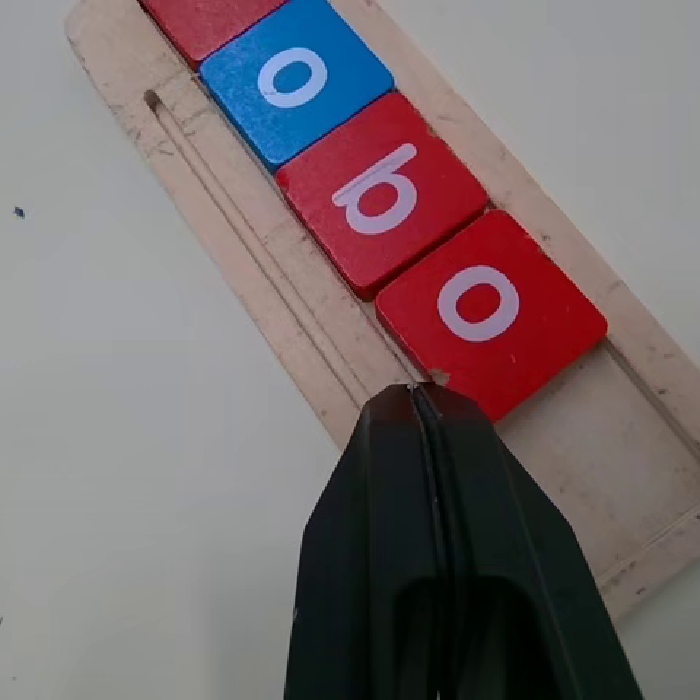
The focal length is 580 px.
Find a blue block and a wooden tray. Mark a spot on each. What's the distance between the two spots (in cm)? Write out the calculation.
Blue block: at (298, 73), depth ≈ 12.6 cm
Wooden tray: at (655, 470), depth ≈ 11.1 cm
Offset in the image plane ≈ 11.0 cm
Depth offset = 12.6 - 11.1 = 1.5 cm
Total distance = sqrt(offset in the image plane^2 + depth offset^2) = sqrt(11.0^2 + 1.5^2) = 11.1 cm
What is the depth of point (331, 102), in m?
0.12
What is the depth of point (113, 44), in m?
0.14
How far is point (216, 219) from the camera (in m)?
0.14
